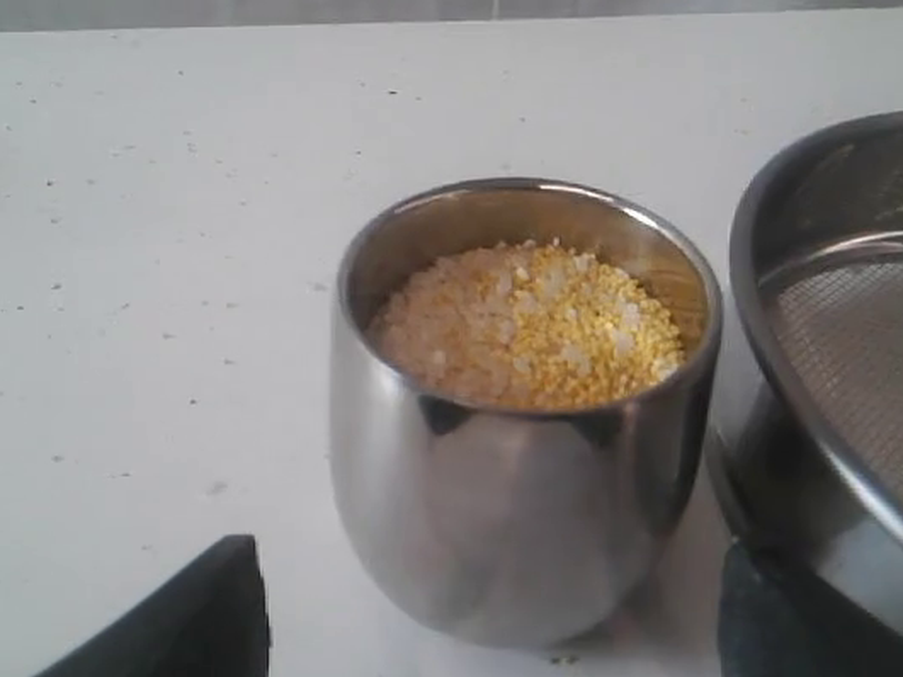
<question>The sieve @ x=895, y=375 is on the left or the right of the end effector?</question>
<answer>Right.</answer>
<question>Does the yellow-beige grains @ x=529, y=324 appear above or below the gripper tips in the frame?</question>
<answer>Above.</answer>
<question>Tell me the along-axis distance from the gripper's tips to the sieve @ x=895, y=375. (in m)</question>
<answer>0.112 m.</answer>
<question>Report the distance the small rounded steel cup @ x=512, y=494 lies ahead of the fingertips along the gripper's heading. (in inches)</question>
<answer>1.1 in.</answer>
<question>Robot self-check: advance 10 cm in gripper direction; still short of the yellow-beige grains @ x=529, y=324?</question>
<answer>No.</answer>
